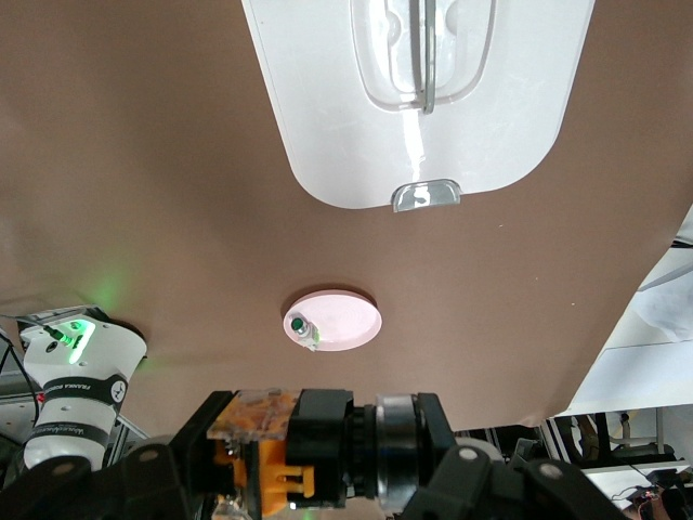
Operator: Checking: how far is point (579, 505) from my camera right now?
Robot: 9.1 cm
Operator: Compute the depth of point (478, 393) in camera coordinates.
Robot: 108.1 cm
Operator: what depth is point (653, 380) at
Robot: 110.7 cm
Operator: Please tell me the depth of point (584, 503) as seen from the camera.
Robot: 9.2 cm
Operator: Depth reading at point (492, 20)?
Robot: 29.0 cm
